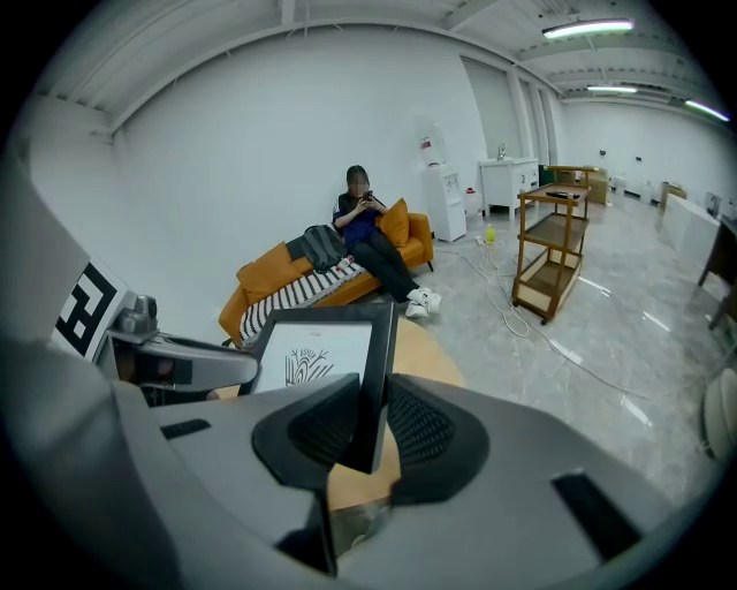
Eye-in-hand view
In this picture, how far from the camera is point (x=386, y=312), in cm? I'd say 12.7 centimeters.
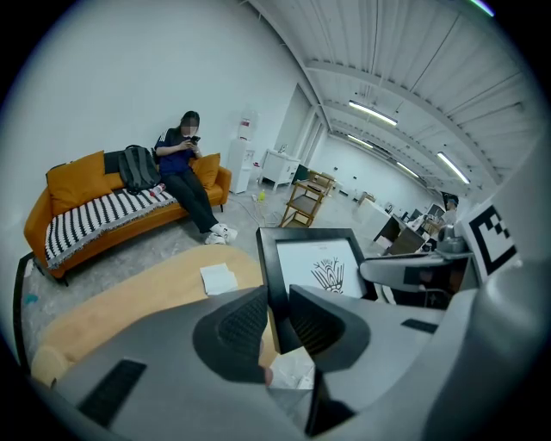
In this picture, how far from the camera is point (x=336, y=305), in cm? I'd say 6.3 centimeters.
